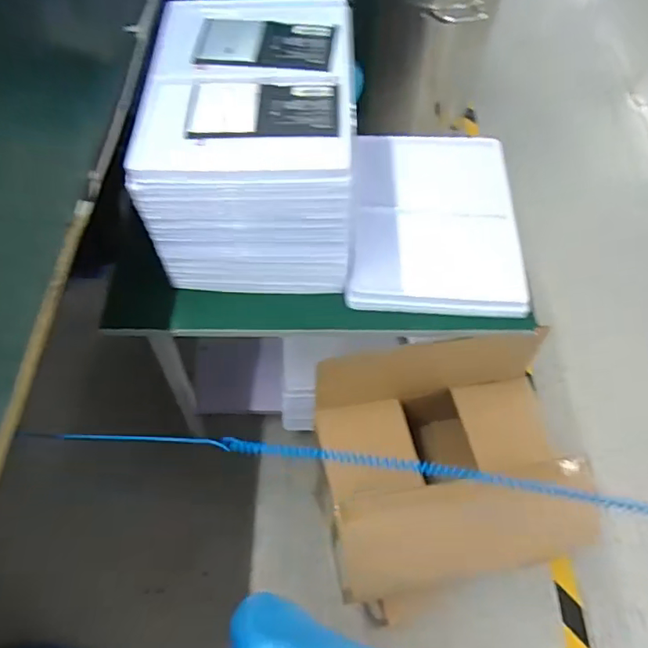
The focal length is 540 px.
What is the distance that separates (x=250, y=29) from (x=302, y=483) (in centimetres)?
77.9

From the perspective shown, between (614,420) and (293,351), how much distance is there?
0.90m

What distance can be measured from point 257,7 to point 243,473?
0.84 metres

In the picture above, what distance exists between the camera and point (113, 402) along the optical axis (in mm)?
1173

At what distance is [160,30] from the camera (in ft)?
2.28

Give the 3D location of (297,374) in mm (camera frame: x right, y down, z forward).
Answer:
(-50, 93, 989)

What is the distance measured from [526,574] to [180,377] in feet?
2.42

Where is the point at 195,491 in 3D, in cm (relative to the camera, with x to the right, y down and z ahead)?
(-25.6, 33.2, 106.7)

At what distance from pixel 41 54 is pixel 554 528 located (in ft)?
4.09

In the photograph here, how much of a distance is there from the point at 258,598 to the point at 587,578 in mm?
706

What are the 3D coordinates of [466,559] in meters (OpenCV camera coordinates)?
(0.266, 0.442, 1.018)

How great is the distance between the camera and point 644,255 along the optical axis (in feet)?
4.54

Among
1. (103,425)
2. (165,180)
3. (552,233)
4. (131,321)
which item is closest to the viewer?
(165,180)

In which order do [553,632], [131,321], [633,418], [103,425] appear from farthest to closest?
[633,418], [103,425], [553,632], [131,321]

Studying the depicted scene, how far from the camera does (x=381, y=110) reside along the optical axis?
1532 mm

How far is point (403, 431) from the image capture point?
821mm

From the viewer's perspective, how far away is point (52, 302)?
1.538ft

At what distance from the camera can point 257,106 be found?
24.86 inches

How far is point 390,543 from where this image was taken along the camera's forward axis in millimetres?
993

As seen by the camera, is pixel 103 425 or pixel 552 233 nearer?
pixel 103 425

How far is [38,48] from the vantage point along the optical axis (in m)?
0.87

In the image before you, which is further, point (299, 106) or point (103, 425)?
point (103, 425)
